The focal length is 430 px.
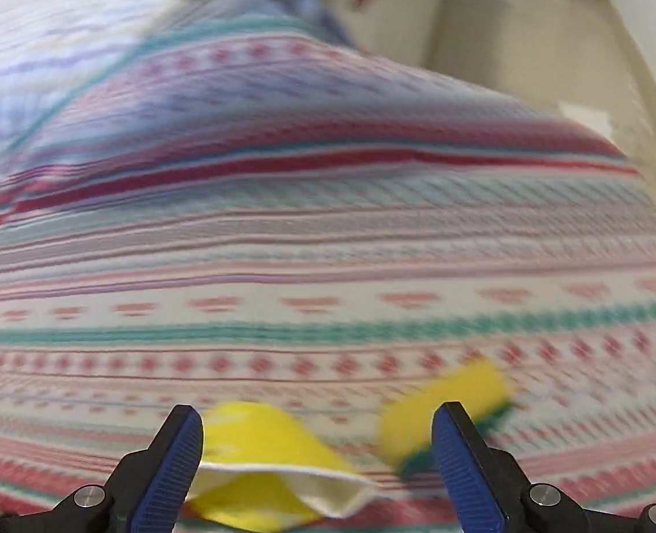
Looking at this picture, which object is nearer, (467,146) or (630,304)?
(630,304)

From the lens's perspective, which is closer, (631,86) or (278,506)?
(278,506)

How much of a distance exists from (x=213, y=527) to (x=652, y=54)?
160.2cm

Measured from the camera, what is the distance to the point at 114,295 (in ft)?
1.07

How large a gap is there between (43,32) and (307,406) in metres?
0.64

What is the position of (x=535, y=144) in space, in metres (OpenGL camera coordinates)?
(0.199, 0.120, -0.367)

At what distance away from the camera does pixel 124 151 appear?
33.8 cm

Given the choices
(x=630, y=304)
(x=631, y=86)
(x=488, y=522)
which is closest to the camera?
(x=488, y=522)

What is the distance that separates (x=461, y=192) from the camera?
352 mm

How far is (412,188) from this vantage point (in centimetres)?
35.8

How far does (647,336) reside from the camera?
26.3 cm

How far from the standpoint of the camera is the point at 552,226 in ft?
1.07

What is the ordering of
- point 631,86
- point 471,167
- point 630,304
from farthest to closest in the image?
point 631,86
point 471,167
point 630,304

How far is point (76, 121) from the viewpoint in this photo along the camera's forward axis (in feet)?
1.09

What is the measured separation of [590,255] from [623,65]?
1.28 m

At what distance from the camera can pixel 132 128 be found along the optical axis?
0.32 metres

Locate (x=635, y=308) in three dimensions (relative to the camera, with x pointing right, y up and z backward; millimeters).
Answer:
(245, -29, -277)

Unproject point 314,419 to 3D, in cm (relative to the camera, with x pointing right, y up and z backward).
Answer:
(-0.8, -9.7, -26.2)

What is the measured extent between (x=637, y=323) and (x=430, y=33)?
1.06 meters

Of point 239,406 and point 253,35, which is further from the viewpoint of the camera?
point 253,35

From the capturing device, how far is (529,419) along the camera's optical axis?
244 mm

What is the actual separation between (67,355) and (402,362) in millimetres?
264

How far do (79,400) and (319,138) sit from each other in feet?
0.96
